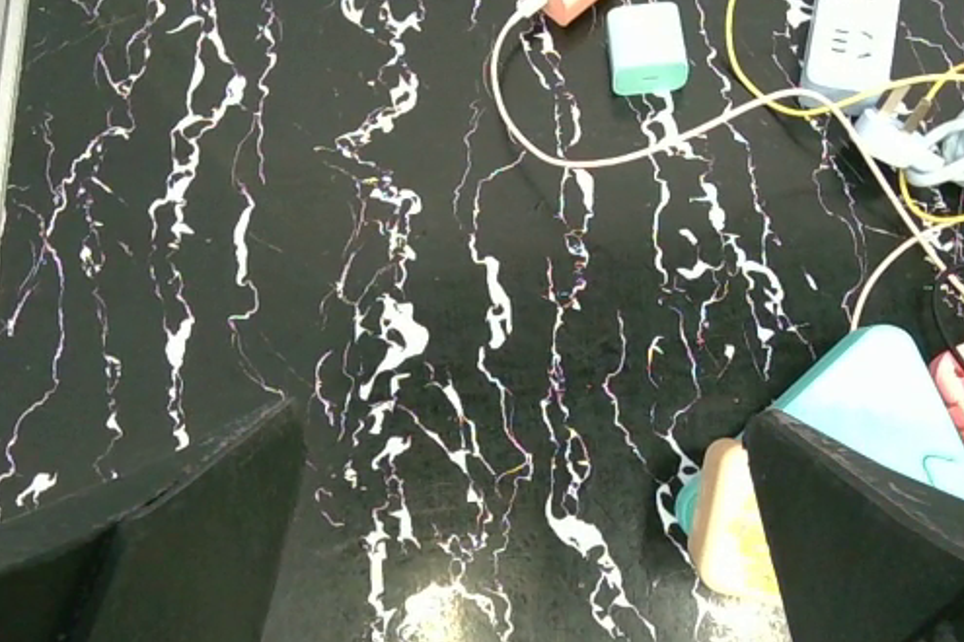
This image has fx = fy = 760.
side-to-side offset of the white power strip near [852, 43] from fingertips
Measure in meters.
=> 0.17m right
